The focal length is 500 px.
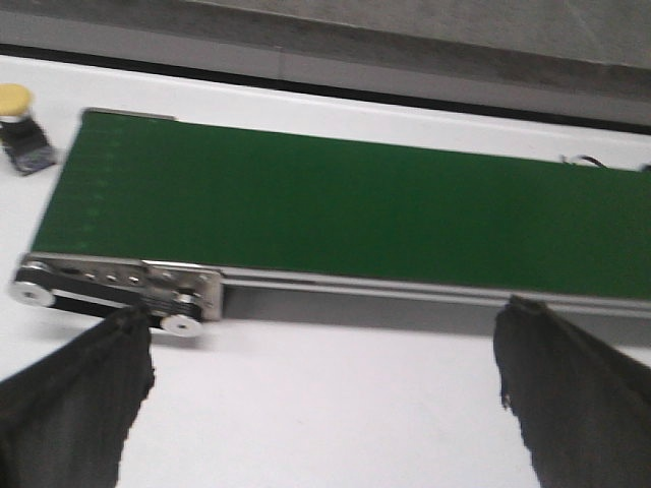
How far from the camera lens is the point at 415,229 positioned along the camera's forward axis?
0.401 metres

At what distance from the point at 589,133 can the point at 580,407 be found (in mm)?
648

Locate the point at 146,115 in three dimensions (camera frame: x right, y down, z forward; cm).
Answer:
(-15.6, -9.2, 43.6)

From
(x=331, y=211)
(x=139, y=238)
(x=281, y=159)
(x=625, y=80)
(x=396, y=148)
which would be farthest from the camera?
(x=625, y=80)

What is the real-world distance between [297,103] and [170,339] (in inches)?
12.66

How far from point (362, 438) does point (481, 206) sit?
211mm

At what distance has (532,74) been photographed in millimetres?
586

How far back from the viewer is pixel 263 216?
0.386 meters

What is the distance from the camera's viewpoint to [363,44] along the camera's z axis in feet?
1.822

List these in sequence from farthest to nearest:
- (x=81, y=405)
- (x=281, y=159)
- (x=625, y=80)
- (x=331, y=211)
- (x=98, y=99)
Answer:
(x=625, y=80) > (x=98, y=99) > (x=281, y=159) > (x=331, y=211) > (x=81, y=405)

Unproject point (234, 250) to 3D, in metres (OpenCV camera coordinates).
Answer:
(-0.066, 0.021, 0.360)

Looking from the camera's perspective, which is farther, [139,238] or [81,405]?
[139,238]

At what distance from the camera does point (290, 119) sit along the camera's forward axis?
1.872ft

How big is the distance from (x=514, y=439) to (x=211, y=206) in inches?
11.28

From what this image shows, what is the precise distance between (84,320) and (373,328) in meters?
0.227

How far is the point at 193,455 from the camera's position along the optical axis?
0.334 m

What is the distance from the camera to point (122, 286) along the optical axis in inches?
13.83

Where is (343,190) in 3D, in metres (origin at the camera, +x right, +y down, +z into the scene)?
(0.014, -0.026, 0.417)

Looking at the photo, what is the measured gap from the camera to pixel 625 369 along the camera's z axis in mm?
72

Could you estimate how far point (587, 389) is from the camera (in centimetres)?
7.6

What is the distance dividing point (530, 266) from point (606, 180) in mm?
151

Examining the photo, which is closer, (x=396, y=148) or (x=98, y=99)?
(x=396, y=148)

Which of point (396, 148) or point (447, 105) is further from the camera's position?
point (447, 105)
